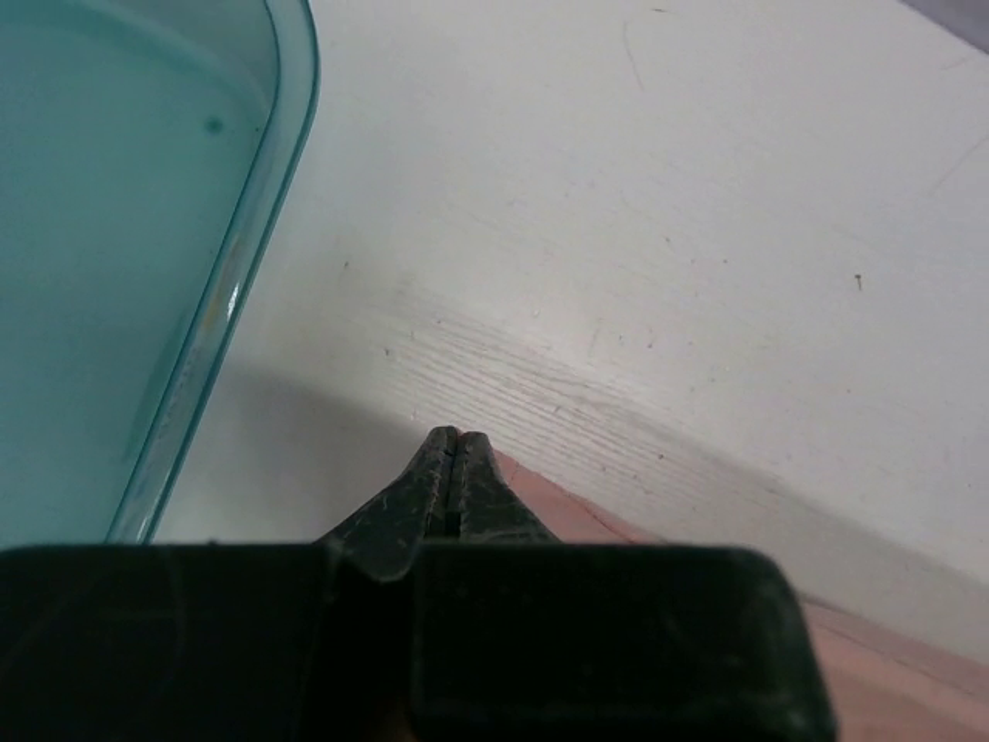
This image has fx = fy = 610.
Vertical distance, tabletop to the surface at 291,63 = 81 mm.
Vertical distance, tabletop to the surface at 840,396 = 0 mm.
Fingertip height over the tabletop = 171 mm.
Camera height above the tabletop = 319 mm.
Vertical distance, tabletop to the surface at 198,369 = 79 mm.
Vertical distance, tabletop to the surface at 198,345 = 78 mm.
